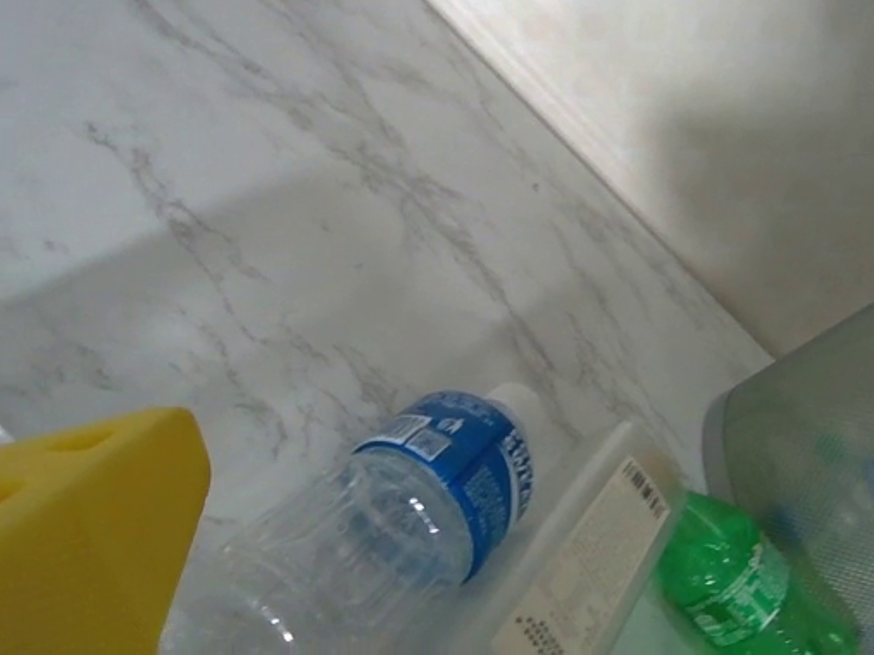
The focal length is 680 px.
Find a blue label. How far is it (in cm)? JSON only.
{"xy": [454, 431], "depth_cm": 25.0}
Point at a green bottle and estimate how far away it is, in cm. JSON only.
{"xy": [724, 576], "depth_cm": 33.9}
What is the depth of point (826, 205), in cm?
57.6
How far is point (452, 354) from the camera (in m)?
0.358
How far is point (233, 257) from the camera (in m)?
0.296
